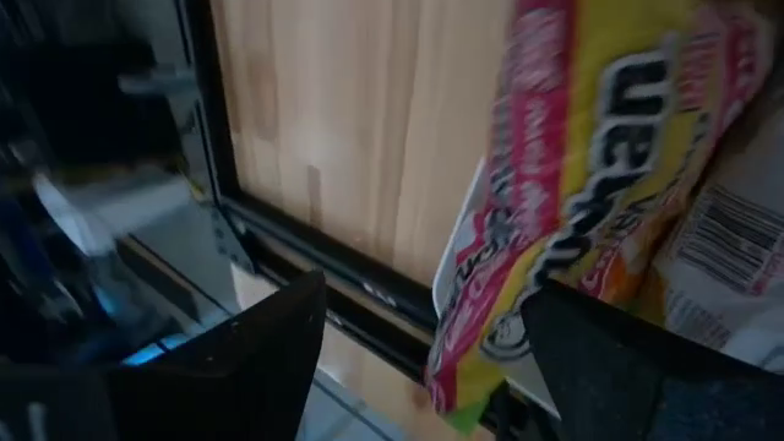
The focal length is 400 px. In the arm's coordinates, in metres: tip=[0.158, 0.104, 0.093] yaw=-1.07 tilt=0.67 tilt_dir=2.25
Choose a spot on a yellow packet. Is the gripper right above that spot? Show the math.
Yellow packet: at (491, 355)
Going straight down, the gripper lands at: (448, 278)
Offset right in the image ≈ 0.017 m
Offset up in the image ≈ -0.016 m
Image right, in the arm's axes = (cos(yaw), sin(yaw)) = (cos(-1.07), sin(-1.07)) = (0.480, -0.877)
Image up, in the arm's axes = (-sin(yaw), cos(yaw)) = (0.877, 0.480)
Move = offset right × image right + offset up × image up = 0.017 × (0.480, -0.877) + (-0.016) × (0.877, 0.480) = (-0.006, -0.023) m
Goal = tip + move = (0.158, 0.104) + (-0.006, -0.023) = (0.152, 0.081) m
Distance to move = √((-0.006)² + (-0.023)²) = 0.024 m
Lined up (within 0.02 m)? 0.024 ≥ 0.02, so no
